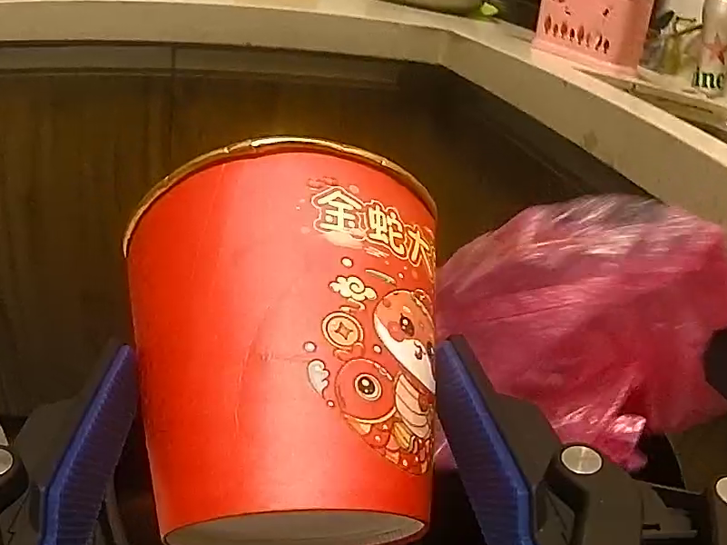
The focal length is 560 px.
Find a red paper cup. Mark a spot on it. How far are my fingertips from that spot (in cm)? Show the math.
Where the fingertips would meet: pixel (286, 360), depth ~ 13.1 cm
Red paper cup: pixel (282, 264), depth ~ 10.7 cm
Ahead = object depth - fingertip depth = 10.7 - 13.1 = -2.4 cm
Right of the fingertips ~ -0.1 cm
Down from the fingertips ~ -2.5 cm
Distance = sqrt(ahead**2 + right**2 + down**2) = sqrt((-2.4)**2 + (-0.1)**2 + (-2.5)**2) = 3.5 cm
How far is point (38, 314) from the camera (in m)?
0.763
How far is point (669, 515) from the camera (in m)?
0.062
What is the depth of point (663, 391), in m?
0.127
